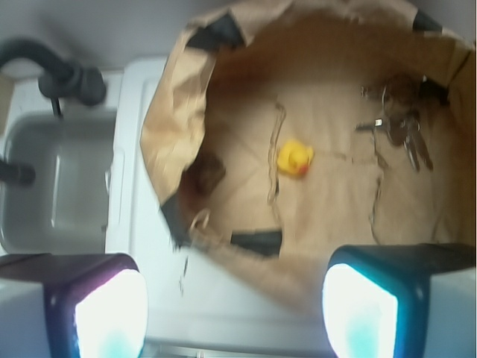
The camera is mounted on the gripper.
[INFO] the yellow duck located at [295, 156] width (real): 0.03 m
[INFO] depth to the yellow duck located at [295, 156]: 0.22 m
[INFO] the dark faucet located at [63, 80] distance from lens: 0.26 m
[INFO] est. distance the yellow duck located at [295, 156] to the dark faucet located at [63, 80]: 0.26 m
